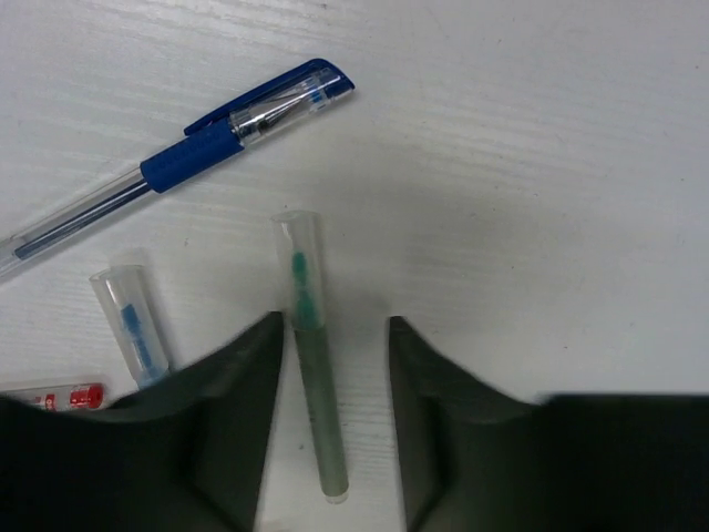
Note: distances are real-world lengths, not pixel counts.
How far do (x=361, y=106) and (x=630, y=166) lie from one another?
9.2 centimetres

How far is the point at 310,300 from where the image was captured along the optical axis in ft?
0.489

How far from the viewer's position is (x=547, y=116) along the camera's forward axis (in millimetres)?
134

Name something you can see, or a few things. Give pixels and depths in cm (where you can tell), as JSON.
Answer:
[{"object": "clear-capped blue marker", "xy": [133, 326]}, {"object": "blue pen", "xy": [188, 155], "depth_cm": 12.3}, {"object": "thin green marker", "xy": [311, 382], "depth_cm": 15.9}, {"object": "red pen", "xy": [62, 396], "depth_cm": 15.2}]

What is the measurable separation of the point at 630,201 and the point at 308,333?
12.0cm

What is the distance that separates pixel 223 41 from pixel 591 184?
12.3cm

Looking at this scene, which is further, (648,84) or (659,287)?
(659,287)

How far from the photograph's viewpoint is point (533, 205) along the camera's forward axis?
0.472ft

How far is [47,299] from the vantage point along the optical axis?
143 millimetres

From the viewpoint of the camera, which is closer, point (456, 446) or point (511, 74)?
point (456, 446)

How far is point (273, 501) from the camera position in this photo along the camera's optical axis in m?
0.182

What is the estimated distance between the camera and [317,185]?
0.447ft

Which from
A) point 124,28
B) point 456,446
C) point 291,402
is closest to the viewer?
point 456,446

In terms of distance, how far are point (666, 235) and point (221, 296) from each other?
157 mm

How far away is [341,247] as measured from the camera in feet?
0.473

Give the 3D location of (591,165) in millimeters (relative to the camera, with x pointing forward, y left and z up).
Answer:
(141, -79, 35)

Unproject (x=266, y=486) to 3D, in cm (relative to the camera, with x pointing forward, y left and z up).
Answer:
(17.8, 3.5, -8.8)

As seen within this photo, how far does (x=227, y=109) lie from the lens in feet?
0.401
